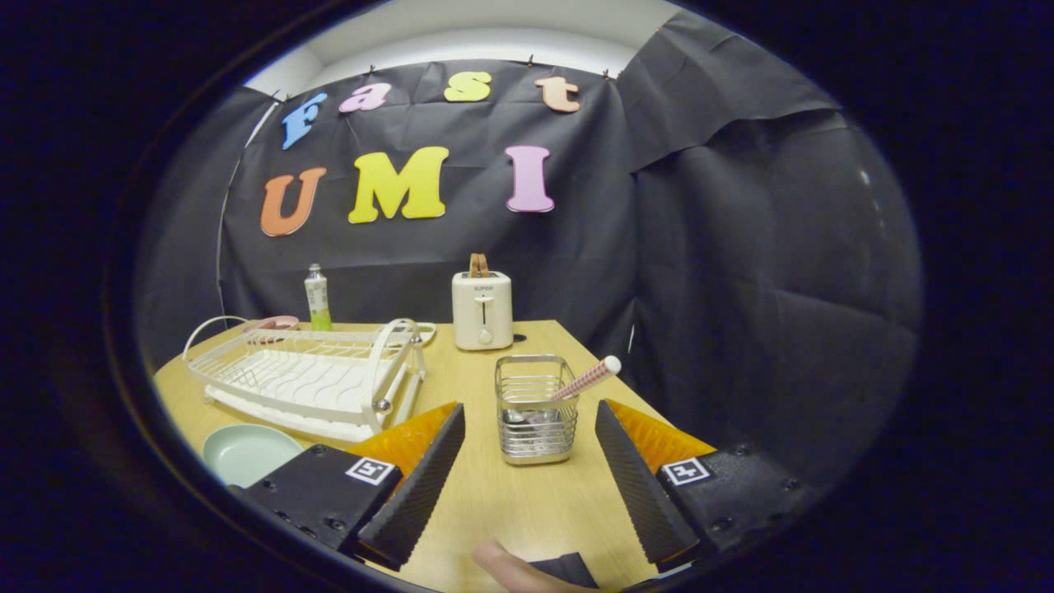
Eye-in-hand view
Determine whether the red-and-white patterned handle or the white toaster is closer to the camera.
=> The red-and-white patterned handle
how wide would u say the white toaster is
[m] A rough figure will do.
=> 0.12 m
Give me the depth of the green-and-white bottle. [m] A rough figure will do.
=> 0.51 m
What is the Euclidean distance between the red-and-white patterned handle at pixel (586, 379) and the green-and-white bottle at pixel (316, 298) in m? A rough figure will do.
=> 0.68 m
